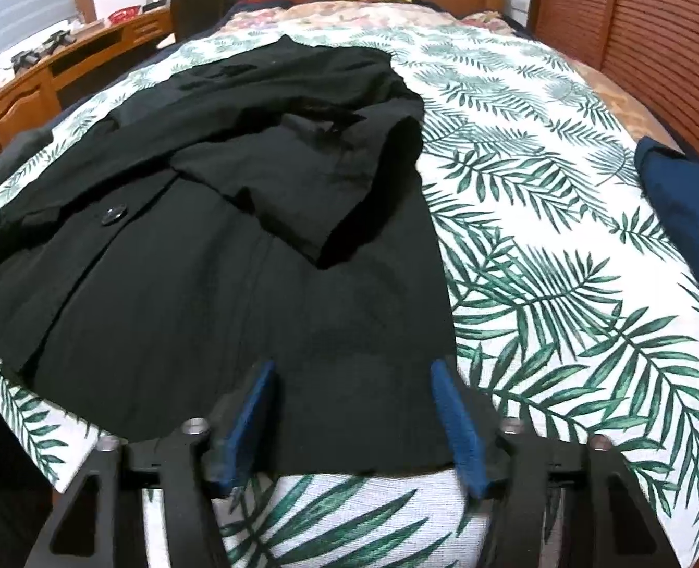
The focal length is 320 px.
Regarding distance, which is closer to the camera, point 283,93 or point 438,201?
point 438,201

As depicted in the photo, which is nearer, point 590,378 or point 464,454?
point 464,454

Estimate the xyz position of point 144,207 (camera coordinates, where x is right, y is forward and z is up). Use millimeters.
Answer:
(-151, 197, 56)

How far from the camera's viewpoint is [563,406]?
0.10m

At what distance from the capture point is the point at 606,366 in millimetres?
114

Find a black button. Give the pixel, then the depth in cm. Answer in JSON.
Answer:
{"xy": [114, 213], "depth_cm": 18.8}

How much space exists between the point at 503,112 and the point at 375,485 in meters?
0.40

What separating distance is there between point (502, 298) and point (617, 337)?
7.3 cm

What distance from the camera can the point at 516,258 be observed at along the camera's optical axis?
0.16m

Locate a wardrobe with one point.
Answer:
(674, 41)

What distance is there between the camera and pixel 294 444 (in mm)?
100

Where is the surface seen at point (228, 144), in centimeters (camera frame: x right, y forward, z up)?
(-10.0, 23.5, 11.5)

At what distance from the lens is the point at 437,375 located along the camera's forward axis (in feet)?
0.35

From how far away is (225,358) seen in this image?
12.5 cm

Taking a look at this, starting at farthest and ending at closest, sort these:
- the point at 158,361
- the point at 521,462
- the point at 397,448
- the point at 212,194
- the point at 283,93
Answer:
the point at 283,93
the point at 212,194
the point at 158,361
the point at 397,448
the point at 521,462

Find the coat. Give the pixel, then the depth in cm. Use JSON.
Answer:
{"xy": [236, 260], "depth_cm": 16.2}

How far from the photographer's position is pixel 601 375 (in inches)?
4.39

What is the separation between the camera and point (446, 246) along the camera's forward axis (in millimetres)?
169

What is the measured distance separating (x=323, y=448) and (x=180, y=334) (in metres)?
0.08

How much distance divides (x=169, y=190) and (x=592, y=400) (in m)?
0.29
